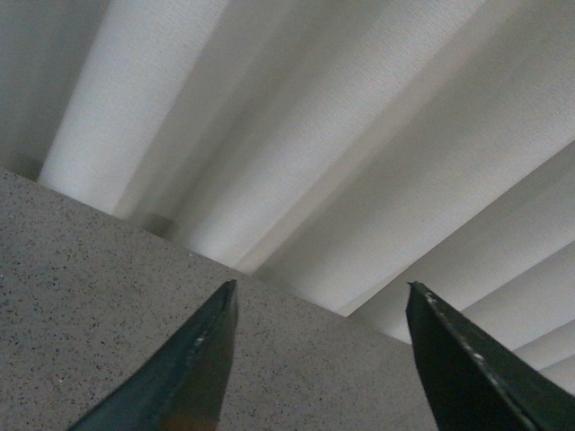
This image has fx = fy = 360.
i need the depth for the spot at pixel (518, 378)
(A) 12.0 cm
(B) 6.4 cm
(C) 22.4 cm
(B)

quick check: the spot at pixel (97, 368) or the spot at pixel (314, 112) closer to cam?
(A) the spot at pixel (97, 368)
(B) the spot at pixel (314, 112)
(A)

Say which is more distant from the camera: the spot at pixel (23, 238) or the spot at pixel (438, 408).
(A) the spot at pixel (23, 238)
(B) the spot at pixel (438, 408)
(A)

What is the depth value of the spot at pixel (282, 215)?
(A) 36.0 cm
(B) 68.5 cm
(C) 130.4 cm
(A)

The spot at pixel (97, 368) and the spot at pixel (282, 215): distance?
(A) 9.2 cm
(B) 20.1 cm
(B)

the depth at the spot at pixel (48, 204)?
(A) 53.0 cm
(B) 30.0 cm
(B)

